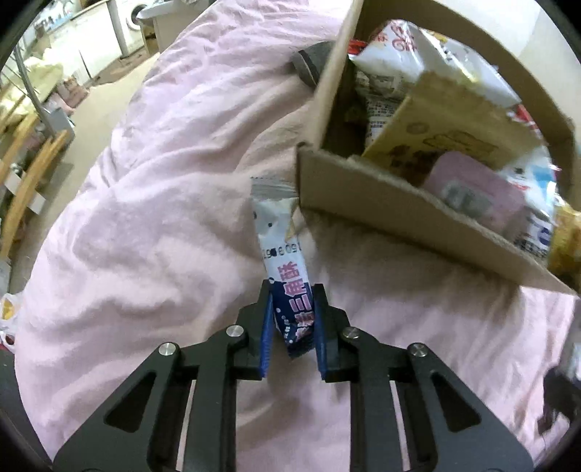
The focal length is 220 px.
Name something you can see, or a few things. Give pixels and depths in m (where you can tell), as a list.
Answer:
- washing machine (133, 19)
- cardboard box (381, 203): 0.085 m
- blue-and-white snack stick pack (280, 253): 0.103 m

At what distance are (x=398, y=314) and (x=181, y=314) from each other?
12.7 centimetres

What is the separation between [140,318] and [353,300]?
12.6 centimetres

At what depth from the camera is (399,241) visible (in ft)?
0.45

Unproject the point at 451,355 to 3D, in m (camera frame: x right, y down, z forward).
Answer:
(0.110, 0.084, 0.108)

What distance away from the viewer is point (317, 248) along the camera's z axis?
0.13 metres

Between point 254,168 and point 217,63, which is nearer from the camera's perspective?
point 254,168

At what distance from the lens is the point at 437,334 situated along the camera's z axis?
0.380 feet

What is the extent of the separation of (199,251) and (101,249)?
7.4cm

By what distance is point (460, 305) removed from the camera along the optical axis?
0.12 metres

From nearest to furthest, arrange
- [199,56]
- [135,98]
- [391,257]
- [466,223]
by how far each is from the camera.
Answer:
[466,223]
[391,257]
[135,98]
[199,56]

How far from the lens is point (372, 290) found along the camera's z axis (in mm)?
125

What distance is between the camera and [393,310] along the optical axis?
12.1 cm

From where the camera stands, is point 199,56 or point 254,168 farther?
point 199,56

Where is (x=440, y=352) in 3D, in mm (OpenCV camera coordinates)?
(100, 80, 111)

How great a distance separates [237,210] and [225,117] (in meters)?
0.10

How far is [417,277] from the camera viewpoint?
130 mm

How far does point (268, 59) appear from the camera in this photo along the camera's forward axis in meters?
0.21
